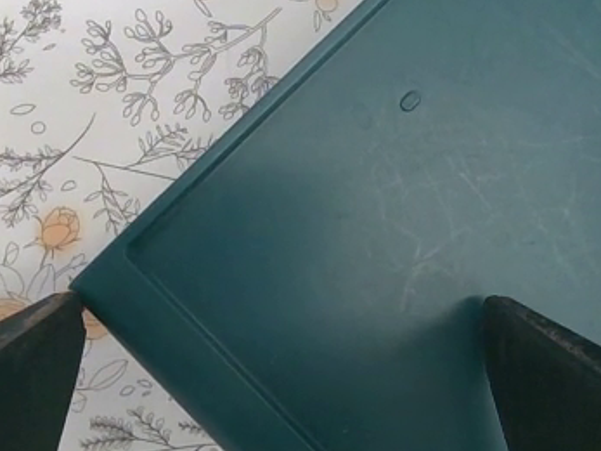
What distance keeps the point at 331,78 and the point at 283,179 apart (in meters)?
0.025

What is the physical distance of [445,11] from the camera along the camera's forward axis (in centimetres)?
15.6

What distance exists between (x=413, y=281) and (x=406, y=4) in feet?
0.207

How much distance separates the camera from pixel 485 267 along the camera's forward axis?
0.505ft

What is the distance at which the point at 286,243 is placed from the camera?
0.499 feet

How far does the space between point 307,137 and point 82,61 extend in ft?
0.647

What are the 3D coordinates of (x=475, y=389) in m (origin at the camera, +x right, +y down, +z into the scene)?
(0.039, 0.037, 0.153)

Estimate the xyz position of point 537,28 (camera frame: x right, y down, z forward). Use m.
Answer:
(0.055, -0.045, 0.157)

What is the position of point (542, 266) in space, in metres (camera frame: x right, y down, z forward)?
(0.055, 0.009, 0.155)

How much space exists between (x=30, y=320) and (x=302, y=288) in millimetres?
58

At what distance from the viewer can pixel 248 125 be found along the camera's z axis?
0.491ft

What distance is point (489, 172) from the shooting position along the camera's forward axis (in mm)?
155

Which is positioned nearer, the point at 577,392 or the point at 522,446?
the point at 577,392

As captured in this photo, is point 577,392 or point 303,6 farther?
point 303,6

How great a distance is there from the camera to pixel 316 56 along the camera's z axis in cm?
15.1

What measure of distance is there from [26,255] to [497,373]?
0.235m

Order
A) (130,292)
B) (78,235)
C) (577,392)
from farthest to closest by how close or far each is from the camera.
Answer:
(78,235) > (130,292) > (577,392)

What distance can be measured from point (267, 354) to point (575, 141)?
0.280 feet

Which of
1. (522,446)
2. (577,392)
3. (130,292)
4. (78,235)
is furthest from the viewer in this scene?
(78,235)

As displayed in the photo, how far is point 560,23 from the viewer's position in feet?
0.515

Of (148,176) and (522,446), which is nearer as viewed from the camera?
(522,446)

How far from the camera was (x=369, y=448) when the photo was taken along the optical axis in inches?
5.95

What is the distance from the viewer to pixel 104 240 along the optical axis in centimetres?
30.9
